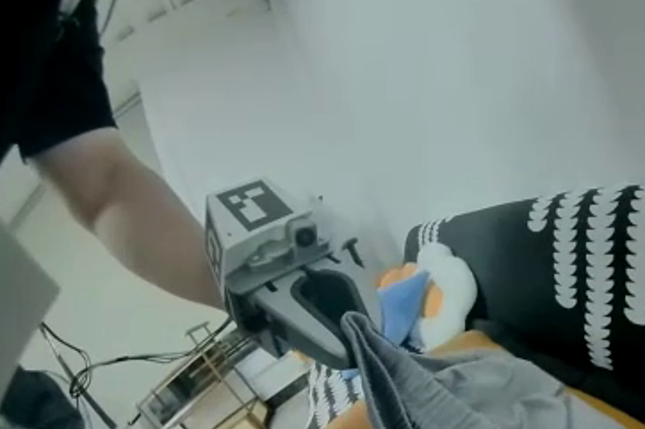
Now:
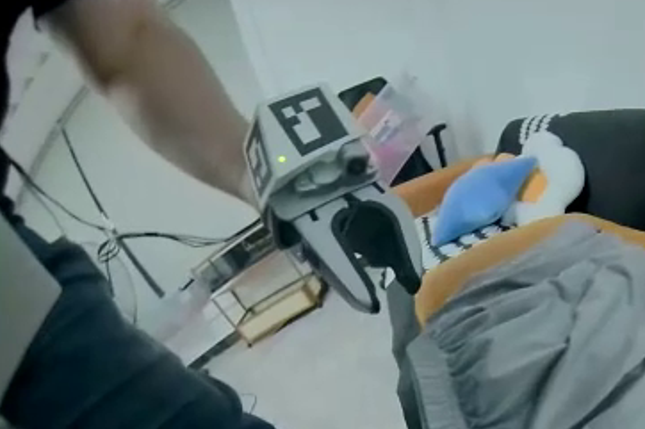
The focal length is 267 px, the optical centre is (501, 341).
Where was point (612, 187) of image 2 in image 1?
[502, 293]
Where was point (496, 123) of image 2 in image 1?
[404, 230]
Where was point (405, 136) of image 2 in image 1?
hidden
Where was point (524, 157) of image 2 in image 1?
[419, 272]
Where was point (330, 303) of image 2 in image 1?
[277, 427]
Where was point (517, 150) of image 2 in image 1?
[415, 261]
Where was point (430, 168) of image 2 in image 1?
hidden
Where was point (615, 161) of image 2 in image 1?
[498, 263]
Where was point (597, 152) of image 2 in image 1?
[482, 256]
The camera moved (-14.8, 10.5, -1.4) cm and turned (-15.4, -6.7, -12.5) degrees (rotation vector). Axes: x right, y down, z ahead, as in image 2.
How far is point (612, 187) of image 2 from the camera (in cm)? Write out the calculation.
In image 1: (502, 293)
Lens distortion: too large to triangulate
Estimated depth ≈ 54.7 cm
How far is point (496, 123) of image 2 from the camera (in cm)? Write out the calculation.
In image 1: (404, 230)
Lens distortion: too large to triangulate
Estimated depth ≈ 103.0 cm
